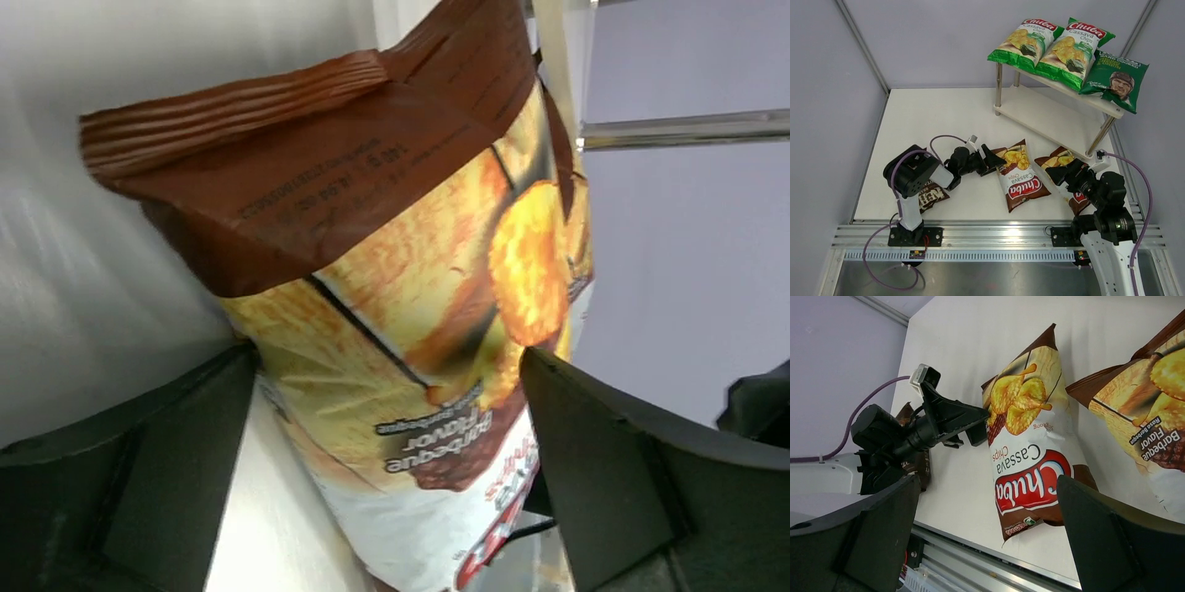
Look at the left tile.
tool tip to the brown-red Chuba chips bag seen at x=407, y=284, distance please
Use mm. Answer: 45 millimeters
